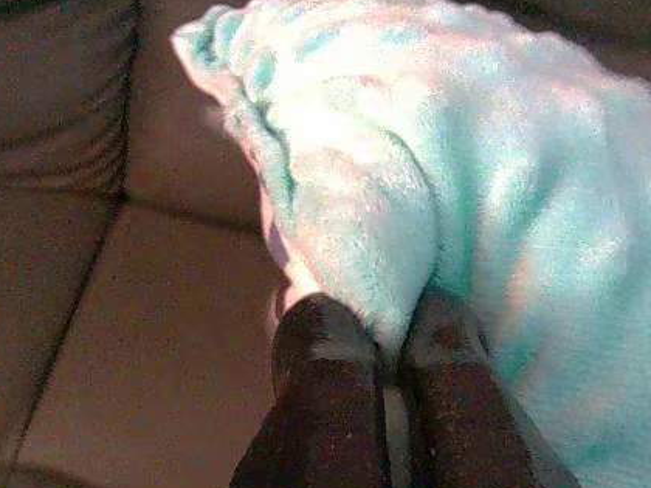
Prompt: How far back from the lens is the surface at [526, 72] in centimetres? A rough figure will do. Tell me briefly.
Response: 13 cm from the camera.

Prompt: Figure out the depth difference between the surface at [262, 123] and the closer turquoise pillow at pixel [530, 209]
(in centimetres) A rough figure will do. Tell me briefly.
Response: Looks like 4 cm.

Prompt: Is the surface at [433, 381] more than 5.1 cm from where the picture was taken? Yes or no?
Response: yes

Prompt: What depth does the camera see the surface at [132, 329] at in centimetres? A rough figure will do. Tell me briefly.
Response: Somewhere near 49 cm.

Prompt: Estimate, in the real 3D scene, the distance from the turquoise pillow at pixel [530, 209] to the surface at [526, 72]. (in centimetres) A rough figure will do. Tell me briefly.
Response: Best guess: 3 cm.

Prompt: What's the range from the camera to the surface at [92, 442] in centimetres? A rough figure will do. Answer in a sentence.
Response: Its depth is about 42 cm.

